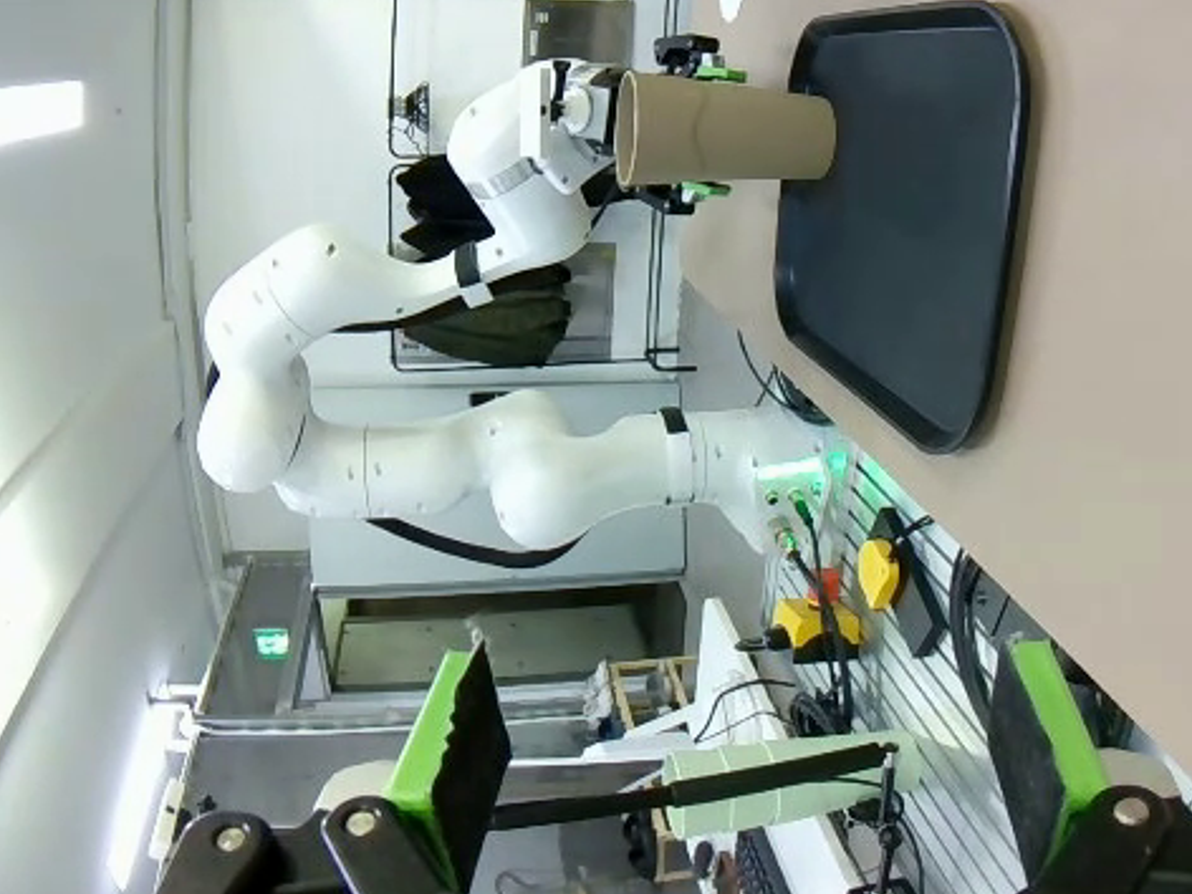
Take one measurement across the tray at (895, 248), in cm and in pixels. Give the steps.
True span ≈ 26.5 cm
Opposite edges: (883, 414), (916, 6)
Span in the image = sqrt((916 - 883)^2 + (414 - 6)^2) = 409 px
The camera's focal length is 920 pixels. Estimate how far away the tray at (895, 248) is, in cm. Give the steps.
Distance = focal length * true span / span in the image = 920 * 26.5 / 409 = 59.6 cm
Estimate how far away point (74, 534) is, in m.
2.621
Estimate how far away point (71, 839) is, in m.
2.262
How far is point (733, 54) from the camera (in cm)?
91.1
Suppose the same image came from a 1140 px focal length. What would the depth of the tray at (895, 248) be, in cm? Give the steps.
Distance = focal length * true span / span in the image = 1140 * 26.5 / 409 = 73.9 cm
